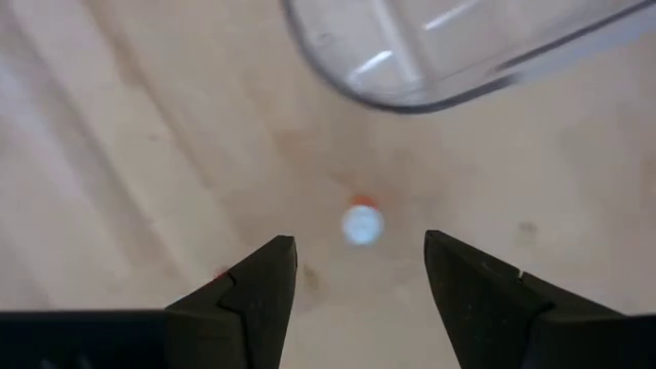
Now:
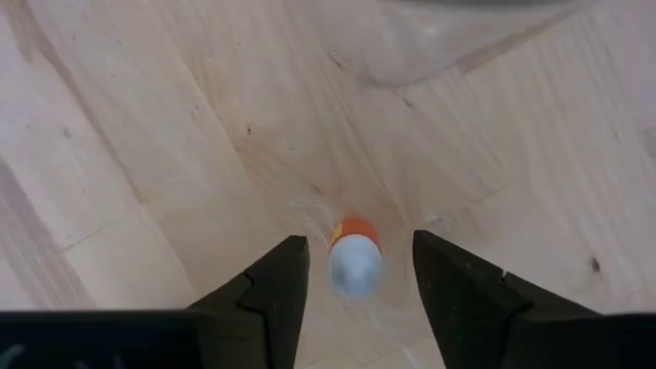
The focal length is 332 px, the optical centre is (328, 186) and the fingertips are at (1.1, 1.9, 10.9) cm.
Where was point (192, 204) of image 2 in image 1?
[245, 187]
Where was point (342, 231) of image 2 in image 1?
[353, 202]
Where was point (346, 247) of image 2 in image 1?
[355, 213]
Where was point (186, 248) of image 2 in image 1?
[239, 219]
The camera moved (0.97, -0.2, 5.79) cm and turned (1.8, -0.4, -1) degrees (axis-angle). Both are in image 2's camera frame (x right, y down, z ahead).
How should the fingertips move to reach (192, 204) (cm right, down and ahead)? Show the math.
Match in image 1: (245, 187)
Lens distortion: small
With the camera's turn undone = (245, 187) rotated by (-1.8, 0.4, 1) degrees = (247, 196)
Parallax in x = 247 - 192 = 55 px
Pixels from centre = 247 - 328 = -81 px
Depth = (focal length * move right - pixels from centre * move ahead) / parallax = (332 * 0.97 - (-81) * 5.79) / 55 = (322.04 - (-468.99)) / 55 = 791.03 / 55 = 14.4 cm
Right of the camera = (x - centre x) * depth / focal length = (192 - 328) * 14.4 / 332 = -5.9 cm
Down from the camera = (y - centre y) * depth / focal length = (204 - 186) * 14.4 / 332 = 0.8 cm
From the fingertips = (right, down, depth) - fingertips = (-5.9, 0.8, 14.4) - (1.1, 1.9, 10.9) = (-7.0, -1.1, 3.5) cm
Between the fingers? no
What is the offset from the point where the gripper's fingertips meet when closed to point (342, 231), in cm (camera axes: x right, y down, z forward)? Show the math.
Match in image 1: (353, 202)
Lens distortion: small
With the camera's turn undone = (353, 202) rotated by (-1.8, 0.4, 1) degrees = (355, 213)
Parallax in y = 213 - 231 = -18 px
Pixels from centre = 213 - 186 = 27 px
Depth = (focal length * move down - pixels from centre * move ahead) / parallax = (332 * (-0.2) - 27 * 5.79) / (-18) = (-66.4 - 156.33) / (-18) = -222.73 / (-18) = 12.4 cm
Right of the camera = (x - centre x) * depth / focal length = (342 - 328) * 12.4 / 332 = 0.5 cm
Down from the camera = (y - centre y) * depth / focal length = (231 - 186) * 12.4 / 332 = 1.7 cm
From the fingertips = (right, down, depth) - fingertips = (0.5, 1.7, 12.4) - (1.1, 1.9, 10.9) = (-0.6, -0.2, 1.5) cm
Between the fingers? maybe
